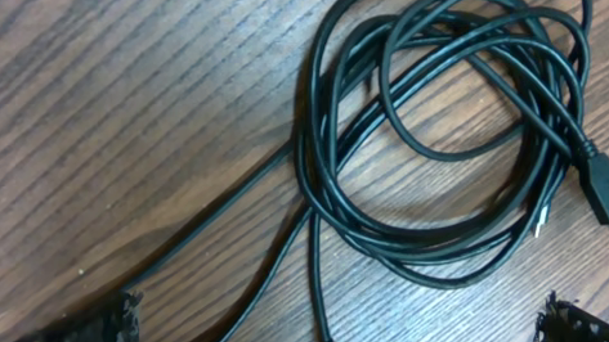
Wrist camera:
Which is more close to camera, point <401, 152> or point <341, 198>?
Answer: point <341, 198>
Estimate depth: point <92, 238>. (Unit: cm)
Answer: 17.6
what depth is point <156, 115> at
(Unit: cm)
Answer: 17.2
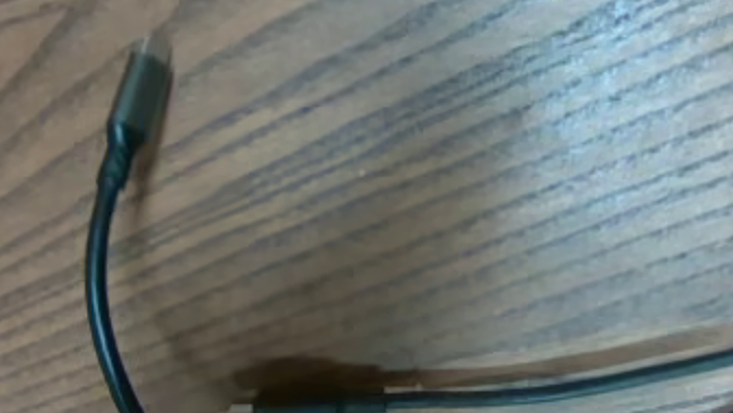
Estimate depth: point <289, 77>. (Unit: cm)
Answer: 18.9
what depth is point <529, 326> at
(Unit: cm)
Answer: 18.3
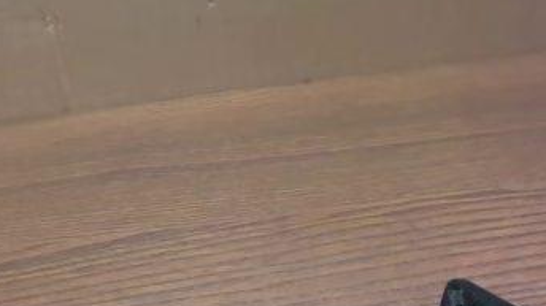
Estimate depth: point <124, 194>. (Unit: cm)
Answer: 45.1
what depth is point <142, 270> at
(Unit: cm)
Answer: 36.7
